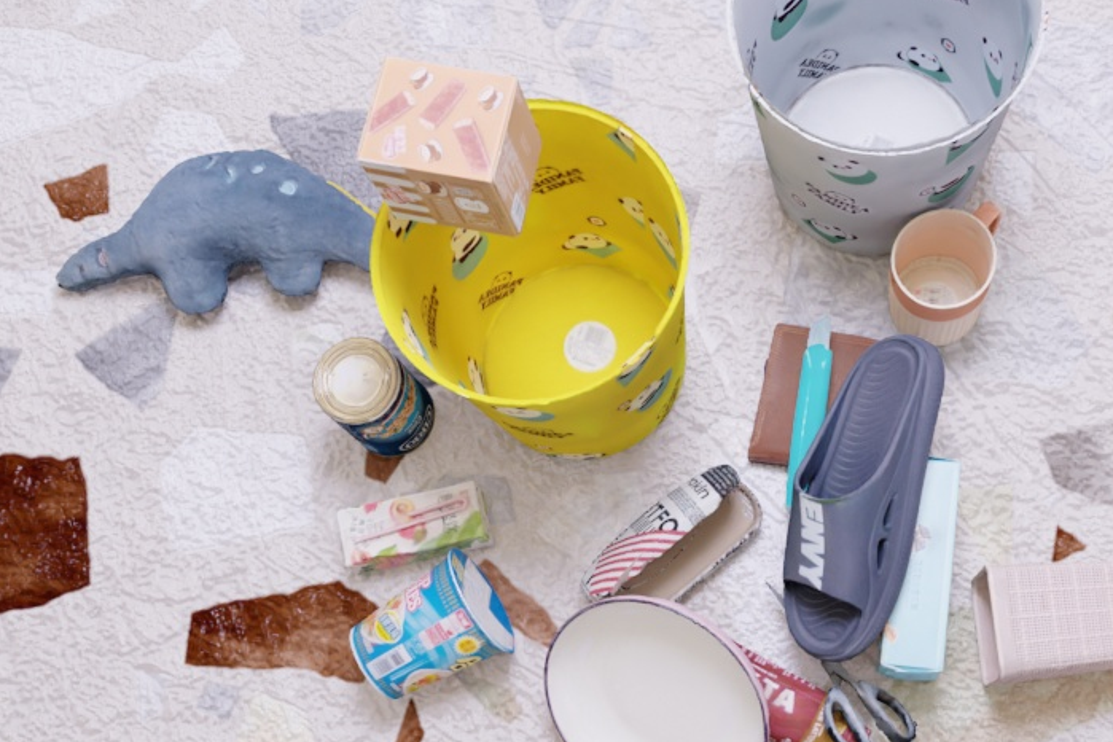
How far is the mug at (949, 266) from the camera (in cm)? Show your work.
Edge pixels: (943, 208), (943, 347)
True size across the line of sight: about 11.4 cm
Size in the image = 347 - 208 = 139 px
Focal length: about 1460 px
Depth = focal length * true size / size in the image = 1460 * 11.4 / 139 = 119.7 cm
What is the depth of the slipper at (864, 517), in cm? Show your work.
Edge pixels: (889, 336), (823, 662)
True size across the line of sight: about 25.9 cm
Size in the image = sqrt((889 - 823)^2 + (662 - 336)^2) = 333 px
Depth = focal length * true size / size in the image = 1460 * 25.9 / 333 = 113.6 cm
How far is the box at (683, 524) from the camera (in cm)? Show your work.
Edge pixels: (587, 599), (740, 478)
True size across the line of sight: about 16.2 cm
Size in the image = sqrt((740 - 587)^2 + (599 - 478)^2) = 195 px
Depth = focal length * true size / size in the image = 1460 * 16.2 / 195 = 121.3 cm
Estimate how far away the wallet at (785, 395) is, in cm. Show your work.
Edge pixels: (809, 327), (776, 467)
True size across the line of sight: about 12.1 cm
Size in the image = sqrt((809 - 776)^2 + (467 - 327)^2) = 144 px
Depth = focal length * true size / size in the image = 1460 * 12.1 / 144 = 122.7 cm
